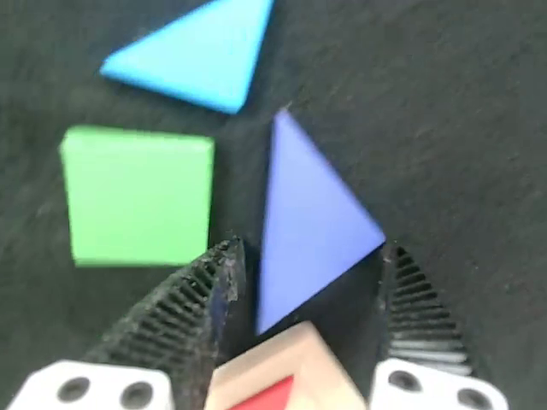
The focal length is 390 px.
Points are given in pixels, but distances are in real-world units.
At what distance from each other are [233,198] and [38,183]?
0.174 ft

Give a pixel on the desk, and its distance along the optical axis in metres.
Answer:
[461,102], 0.117 metres

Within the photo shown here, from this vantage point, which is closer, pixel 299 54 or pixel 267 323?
pixel 299 54

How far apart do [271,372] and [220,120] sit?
0.272 ft

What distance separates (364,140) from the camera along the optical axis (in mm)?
115

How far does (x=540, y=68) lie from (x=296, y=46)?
0.250ft

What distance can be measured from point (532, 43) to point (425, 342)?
0.10m

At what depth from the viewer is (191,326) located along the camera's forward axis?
91mm

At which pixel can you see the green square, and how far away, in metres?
[136,197], 0.107 metres

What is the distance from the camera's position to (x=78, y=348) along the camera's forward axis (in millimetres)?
121

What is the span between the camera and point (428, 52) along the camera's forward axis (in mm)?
111

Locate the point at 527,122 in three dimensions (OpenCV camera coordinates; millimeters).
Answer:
(81, -24, 122)

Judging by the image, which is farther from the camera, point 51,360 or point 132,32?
point 51,360

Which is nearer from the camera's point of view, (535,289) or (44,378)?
(44,378)

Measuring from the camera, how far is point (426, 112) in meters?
0.12

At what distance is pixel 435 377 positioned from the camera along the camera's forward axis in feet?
0.24

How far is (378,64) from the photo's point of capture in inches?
4.33

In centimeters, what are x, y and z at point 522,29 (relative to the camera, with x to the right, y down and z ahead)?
(7.5, -5.0, 11.4)

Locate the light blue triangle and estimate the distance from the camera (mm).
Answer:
(191, 55), 99 mm

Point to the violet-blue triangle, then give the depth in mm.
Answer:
(303,205), 118 mm

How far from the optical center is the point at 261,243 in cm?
12.0
